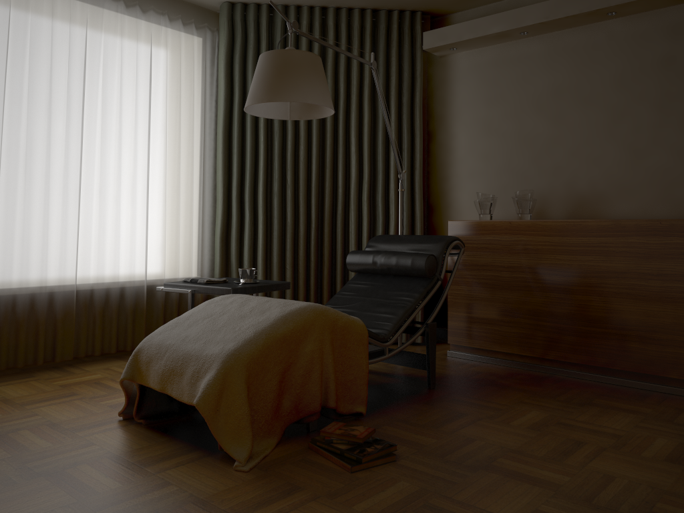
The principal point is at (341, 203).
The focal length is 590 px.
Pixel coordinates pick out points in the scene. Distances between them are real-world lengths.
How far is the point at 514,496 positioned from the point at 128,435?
1.47 metres

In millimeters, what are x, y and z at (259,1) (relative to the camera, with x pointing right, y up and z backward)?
(-596, 1463, -4264)

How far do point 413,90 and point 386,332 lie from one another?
2159 mm

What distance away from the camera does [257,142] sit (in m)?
4.34

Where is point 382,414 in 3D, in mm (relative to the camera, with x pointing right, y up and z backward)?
(181, -945, -2641)

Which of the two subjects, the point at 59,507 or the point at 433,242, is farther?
the point at 433,242

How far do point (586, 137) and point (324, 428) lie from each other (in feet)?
8.52

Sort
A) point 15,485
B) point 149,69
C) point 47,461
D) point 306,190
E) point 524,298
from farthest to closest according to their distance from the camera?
point 306,190 > point 149,69 > point 524,298 > point 47,461 > point 15,485

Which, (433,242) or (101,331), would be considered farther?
(101,331)

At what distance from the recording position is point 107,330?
371cm

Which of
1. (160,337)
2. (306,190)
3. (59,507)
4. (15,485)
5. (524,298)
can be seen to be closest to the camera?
(59,507)

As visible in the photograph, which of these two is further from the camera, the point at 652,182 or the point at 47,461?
the point at 652,182

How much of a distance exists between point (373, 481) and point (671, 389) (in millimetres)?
1930

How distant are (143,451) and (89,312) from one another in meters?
1.69

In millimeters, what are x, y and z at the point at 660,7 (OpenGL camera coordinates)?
(1897, 1164, -3510)

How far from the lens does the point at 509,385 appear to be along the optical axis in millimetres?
3160

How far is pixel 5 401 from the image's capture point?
9.10ft

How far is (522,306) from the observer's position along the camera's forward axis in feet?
11.7

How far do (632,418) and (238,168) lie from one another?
2871 millimetres

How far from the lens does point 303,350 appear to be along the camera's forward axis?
237cm

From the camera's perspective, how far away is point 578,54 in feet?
12.6

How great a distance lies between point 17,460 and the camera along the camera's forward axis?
2074 millimetres

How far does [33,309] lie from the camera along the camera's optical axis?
11.1ft
